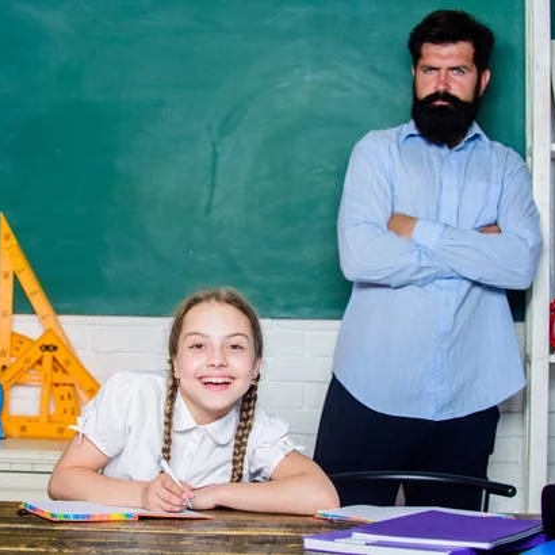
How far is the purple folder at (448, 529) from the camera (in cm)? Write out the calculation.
Edge pixels: (364, 524), (526, 539)
Actual size ≈ 20.9 cm
Size in the image = sqrt((526 - 364)^2 + (539 - 524)^2) = 163 px
Focal length ≈ 1090 px
Distance from the camera = focal length * actual size / size in the image = 1090 * 20.9 / 163 = 139.8 cm
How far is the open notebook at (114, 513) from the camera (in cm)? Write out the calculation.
Edge pixels: (20, 510), (196, 511)
Actual size ≈ 26.5 cm
Size in the image = sqrt((196 - 20)^2 + (511 - 510)^2) = 176 px
Distance from the camera = focal length * actual size / size in the image = 1090 * 26.5 / 176 = 164.1 cm
